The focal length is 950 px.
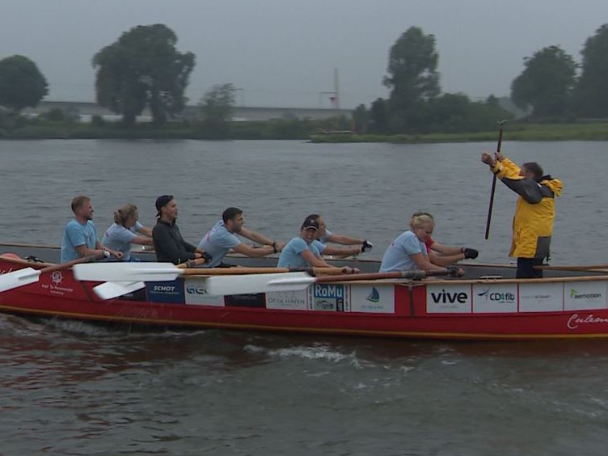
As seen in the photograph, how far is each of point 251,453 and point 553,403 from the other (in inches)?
128

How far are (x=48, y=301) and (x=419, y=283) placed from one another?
501 cm

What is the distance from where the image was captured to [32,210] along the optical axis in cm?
2922

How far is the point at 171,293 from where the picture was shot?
11966 millimetres

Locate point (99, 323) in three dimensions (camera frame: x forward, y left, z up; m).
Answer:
(12.57, 2.72, -1.27)

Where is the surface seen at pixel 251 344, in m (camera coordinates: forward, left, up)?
(11.81, 0.65, -1.46)

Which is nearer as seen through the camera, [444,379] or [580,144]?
[444,379]

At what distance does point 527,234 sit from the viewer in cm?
1141

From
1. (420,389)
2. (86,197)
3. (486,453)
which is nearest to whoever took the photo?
(486,453)

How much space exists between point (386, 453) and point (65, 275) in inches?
220

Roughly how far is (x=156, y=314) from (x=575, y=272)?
5.41 metres

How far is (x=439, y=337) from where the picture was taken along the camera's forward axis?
11.5 metres

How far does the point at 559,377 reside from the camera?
34.3 ft

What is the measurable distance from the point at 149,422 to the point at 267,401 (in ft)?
4.17

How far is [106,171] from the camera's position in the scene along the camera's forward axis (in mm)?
47395

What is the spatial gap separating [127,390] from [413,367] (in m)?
3.23

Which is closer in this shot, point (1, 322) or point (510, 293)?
point (510, 293)

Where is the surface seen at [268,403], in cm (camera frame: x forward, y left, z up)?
(980, 37, -182)

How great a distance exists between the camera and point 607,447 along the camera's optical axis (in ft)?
28.2

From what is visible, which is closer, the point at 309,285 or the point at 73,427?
the point at 73,427

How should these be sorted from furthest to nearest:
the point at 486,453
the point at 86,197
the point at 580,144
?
the point at 580,144 > the point at 86,197 > the point at 486,453

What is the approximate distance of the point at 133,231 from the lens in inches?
543

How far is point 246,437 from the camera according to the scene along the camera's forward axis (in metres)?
8.90
